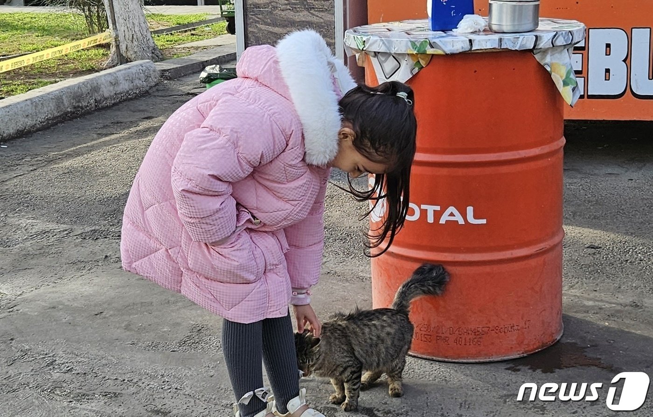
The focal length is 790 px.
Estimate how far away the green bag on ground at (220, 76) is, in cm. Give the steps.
Edge pixels: (199, 82), (235, 68)
True span ≈ 35.9 cm
Apparent span = √((235 − 199)² + (82 − 68)²) = 39 px
Depth = focal length × true span ÷ apparent span = 790 × 35.9 ÷ 39 = 727.2 cm
